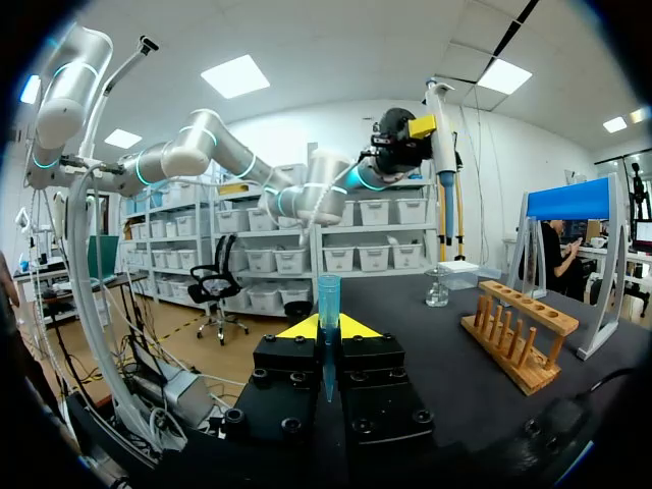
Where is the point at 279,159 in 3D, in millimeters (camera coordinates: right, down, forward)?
(-639, -992, 2549)

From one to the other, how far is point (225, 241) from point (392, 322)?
1855mm

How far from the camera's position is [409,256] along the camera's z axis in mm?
1904

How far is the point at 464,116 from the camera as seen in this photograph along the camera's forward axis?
221.6 cm

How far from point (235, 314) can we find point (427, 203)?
254.1cm

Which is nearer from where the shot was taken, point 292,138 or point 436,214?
point 436,214

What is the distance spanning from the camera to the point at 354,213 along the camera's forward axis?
80.12 inches

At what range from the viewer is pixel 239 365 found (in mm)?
1288

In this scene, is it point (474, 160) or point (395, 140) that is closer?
point (395, 140)

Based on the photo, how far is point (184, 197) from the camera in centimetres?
217.1

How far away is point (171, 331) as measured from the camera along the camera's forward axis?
1629 mm

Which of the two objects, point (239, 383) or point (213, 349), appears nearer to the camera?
point (239, 383)

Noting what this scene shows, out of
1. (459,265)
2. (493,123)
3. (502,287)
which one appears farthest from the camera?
(493,123)

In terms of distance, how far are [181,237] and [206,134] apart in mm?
2337

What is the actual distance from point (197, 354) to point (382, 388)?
1925 mm

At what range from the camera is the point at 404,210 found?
6.230 ft

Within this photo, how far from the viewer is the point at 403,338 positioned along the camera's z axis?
340 millimetres

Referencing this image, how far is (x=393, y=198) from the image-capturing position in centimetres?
233.2

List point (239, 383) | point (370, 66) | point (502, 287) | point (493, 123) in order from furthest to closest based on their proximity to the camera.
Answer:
point (493, 123)
point (370, 66)
point (239, 383)
point (502, 287)

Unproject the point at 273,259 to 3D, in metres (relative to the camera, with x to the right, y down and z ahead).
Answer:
(-0.555, 0.209, 2.056)

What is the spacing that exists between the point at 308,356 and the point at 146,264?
12.162ft

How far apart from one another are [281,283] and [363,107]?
2403 mm

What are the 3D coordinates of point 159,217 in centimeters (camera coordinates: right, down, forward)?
(-266.6, -31.8, 257.2)
